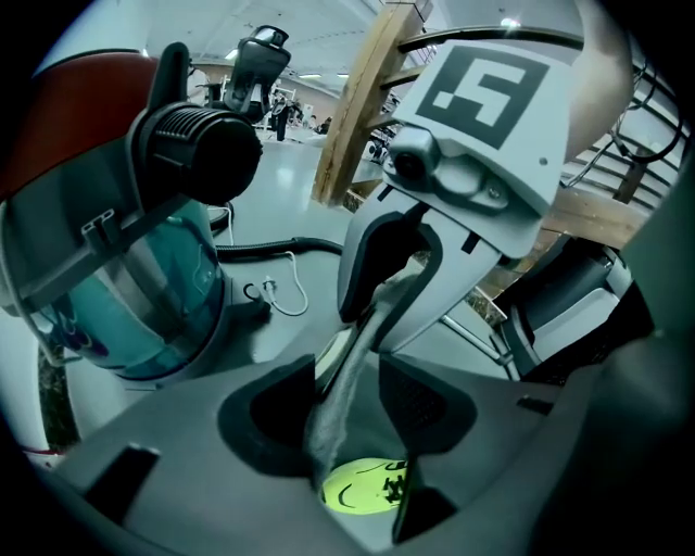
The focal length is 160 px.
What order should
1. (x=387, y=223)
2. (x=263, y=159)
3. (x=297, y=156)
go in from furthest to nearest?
(x=297, y=156), (x=263, y=159), (x=387, y=223)

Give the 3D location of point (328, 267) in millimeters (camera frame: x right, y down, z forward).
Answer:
(-65, -29, 563)

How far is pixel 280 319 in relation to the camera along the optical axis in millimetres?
377

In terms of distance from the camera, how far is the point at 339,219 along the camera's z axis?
0.834 m

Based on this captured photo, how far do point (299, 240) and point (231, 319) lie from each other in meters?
0.351

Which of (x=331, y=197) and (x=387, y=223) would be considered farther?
(x=331, y=197)

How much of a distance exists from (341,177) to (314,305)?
2.291 feet

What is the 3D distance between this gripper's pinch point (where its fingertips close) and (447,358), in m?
0.536

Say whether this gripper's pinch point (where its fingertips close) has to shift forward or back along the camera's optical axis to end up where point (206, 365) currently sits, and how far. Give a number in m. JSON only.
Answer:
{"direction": "forward", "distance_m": 0.106}

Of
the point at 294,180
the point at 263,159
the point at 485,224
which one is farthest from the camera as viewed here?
the point at 263,159

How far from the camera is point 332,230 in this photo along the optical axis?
736 millimetres

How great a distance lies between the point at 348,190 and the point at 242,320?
0.864 meters

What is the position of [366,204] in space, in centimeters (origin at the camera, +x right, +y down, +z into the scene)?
(1.6, -6.0, 13.1)

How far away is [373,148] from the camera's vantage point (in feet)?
9.763

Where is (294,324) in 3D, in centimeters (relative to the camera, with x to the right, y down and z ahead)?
(-12.9, 11.8, 38.3)

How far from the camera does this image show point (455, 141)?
7.0 cm

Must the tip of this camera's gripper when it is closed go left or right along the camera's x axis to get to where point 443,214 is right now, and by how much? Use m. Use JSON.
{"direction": "right", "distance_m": 0.060}

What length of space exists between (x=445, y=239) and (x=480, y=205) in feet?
0.104

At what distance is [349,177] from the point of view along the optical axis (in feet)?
2.694

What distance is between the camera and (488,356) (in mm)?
533

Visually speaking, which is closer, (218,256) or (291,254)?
(218,256)

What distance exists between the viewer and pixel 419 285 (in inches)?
4.33

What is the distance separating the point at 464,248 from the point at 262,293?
0.443 m

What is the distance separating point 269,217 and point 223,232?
21.3 cm

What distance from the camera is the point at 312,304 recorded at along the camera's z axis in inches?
17.46

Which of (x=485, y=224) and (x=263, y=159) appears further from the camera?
(x=263, y=159)

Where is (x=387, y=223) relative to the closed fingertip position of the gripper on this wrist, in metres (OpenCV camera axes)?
(0.023, -0.095, 0.012)
